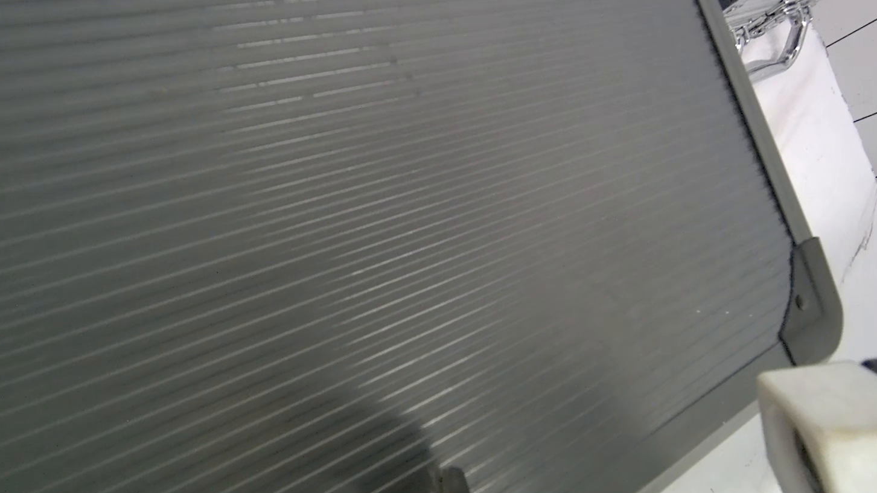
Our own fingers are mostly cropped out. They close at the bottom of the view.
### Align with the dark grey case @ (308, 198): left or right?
left

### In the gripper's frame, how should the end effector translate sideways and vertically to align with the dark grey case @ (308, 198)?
Move the gripper 2.8 cm left and 5.5 cm up.

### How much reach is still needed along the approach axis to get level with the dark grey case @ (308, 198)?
Still 3.2 cm.

